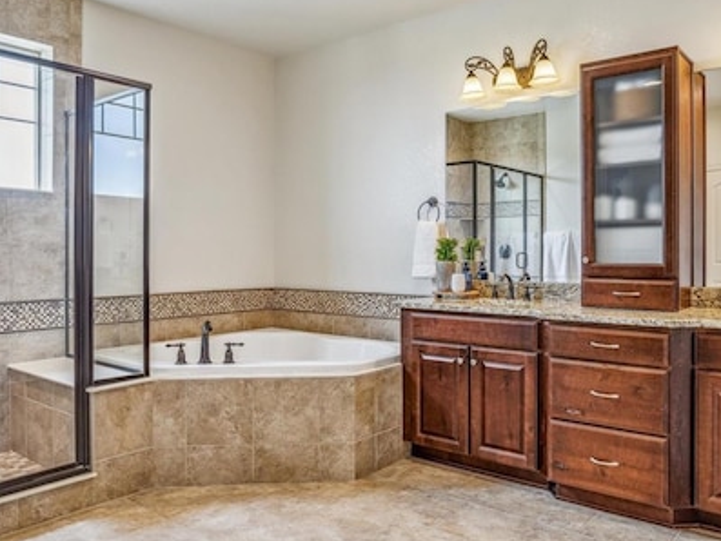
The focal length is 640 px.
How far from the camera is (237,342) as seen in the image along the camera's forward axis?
4.29 metres

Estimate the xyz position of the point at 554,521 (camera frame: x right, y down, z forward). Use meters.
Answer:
(0.86, 1.11, 2.80)

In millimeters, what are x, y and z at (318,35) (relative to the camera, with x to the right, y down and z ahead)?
(-284, -1612, 4408)

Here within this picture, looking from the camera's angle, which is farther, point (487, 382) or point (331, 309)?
point (331, 309)

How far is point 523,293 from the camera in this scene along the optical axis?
12.0ft

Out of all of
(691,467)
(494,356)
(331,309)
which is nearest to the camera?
(691,467)

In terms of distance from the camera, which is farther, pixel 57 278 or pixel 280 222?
pixel 280 222

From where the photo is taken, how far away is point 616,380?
9.20ft

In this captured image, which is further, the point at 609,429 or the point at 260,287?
the point at 260,287

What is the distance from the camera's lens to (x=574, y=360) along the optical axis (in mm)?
2941

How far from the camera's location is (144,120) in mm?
3389

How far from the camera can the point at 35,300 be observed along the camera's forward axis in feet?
11.6

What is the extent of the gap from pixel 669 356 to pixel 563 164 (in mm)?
1273

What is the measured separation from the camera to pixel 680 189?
9.72ft

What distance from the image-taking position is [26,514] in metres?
2.80

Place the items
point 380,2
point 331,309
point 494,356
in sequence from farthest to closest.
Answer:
point 331,309 > point 380,2 > point 494,356

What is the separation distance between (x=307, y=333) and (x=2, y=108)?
229 centimetres

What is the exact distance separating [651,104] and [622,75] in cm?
21

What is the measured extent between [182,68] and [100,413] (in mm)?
2348

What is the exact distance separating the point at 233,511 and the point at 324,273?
200 centimetres

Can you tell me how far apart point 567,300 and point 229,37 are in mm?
2865

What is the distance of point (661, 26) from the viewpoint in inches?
125

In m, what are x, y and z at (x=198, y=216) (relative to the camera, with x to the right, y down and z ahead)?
(-1.10, -0.36, 4.39)
